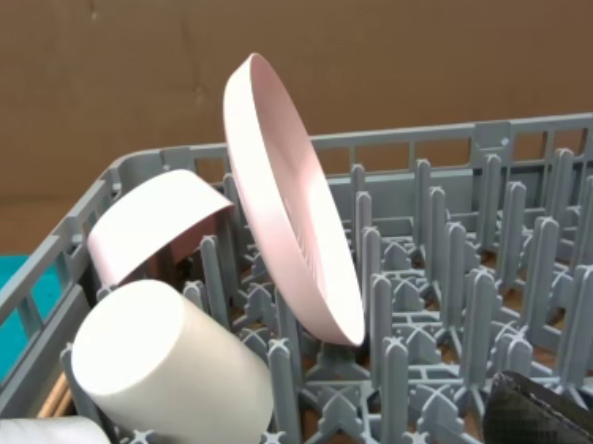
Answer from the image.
From the camera's point of view, which is nearer: the cup at pixel (171, 378) or the pinkish bowl at pixel (157, 220)? Answer: The cup.
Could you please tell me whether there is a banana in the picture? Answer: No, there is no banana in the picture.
Guess how far pixel (60, 263) is from the lens. Say it as you would aloud. Answer: Thirty-five centimetres.
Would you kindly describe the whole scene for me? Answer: A grey rack with rows of upright prongs fills most of the view, standing in front of a plain brown background. A pale pink dish is propped upright between the prongs, with another pink piece and a white cup-like item lying to its left. A bit of turquoise shows at the left edge, and a dark object pokes in at the lower right.
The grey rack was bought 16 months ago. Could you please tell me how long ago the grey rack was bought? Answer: The grey rack was bought 16 months ago.
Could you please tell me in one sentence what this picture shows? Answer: The picture shows a few pieces of pink and white dishware sitting in a grey plastic dish rack.
quick check: pixel (459, 90) or pixel (517, 201) closer to cam? Answer: Pixel (517, 201).
